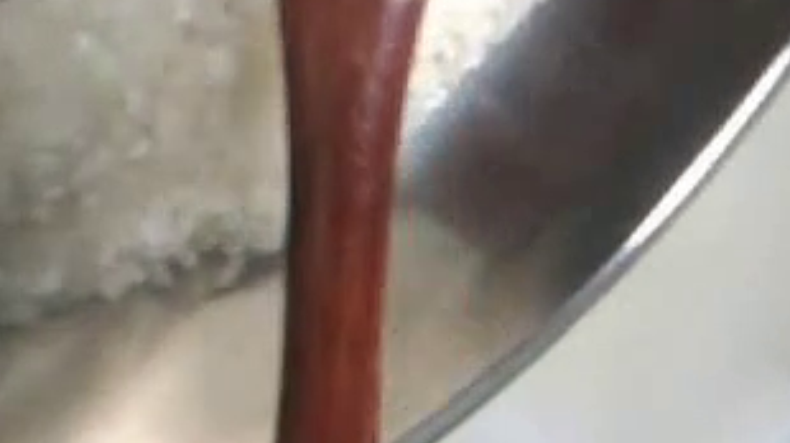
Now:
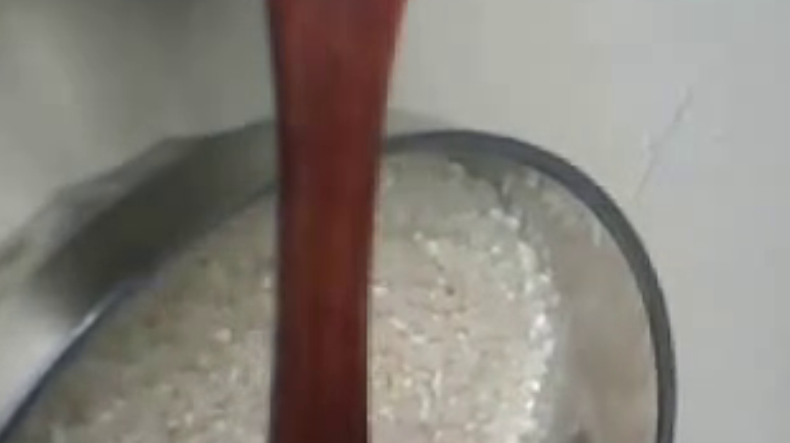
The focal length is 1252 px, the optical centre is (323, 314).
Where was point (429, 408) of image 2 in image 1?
out of view
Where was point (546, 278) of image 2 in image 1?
out of view
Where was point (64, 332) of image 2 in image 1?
out of view
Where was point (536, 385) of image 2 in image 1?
out of view
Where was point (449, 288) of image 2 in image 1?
out of view
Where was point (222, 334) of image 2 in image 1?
out of view
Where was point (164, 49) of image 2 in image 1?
out of view
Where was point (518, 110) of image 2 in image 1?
out of view
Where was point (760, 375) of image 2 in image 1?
out of view
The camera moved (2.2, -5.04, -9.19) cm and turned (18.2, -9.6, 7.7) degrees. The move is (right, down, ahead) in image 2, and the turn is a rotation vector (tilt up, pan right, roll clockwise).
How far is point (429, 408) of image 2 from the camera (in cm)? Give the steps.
Same point in image 1: out of view, so can't triangulate
Depth by eye ≈ 21.1 cm
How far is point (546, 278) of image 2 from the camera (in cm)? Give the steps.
Same point in image 1: out of view, so can't triangulate
Depth by eye ≈ 20.6 cm
